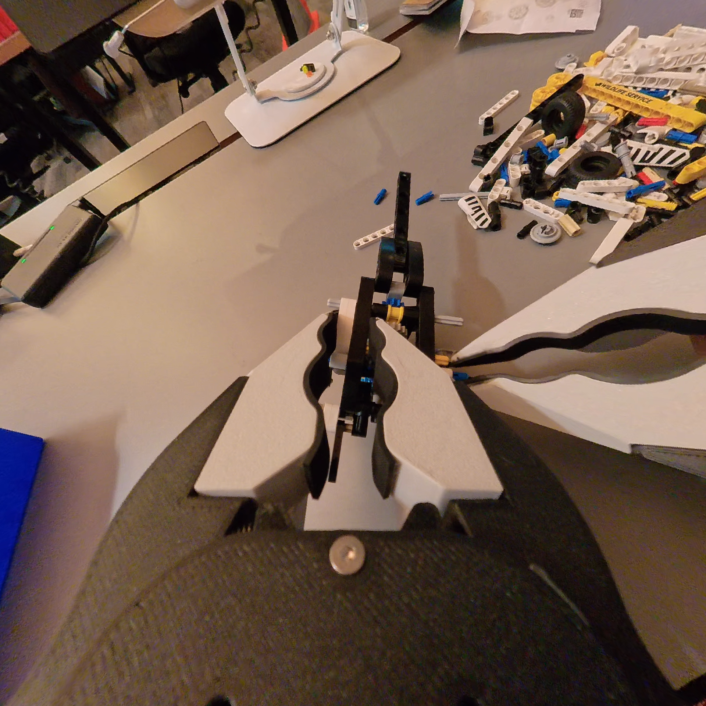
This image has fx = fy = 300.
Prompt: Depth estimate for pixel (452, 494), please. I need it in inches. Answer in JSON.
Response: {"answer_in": 2.5}

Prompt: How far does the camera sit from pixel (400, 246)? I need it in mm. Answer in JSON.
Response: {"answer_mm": 168}

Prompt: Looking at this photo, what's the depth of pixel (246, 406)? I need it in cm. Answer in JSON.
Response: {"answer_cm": 8.5}

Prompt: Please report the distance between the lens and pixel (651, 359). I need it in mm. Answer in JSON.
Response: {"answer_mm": 163}

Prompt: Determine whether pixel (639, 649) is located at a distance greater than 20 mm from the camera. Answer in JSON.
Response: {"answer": true}

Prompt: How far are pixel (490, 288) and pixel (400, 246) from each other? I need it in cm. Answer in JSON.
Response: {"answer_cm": 8.1}

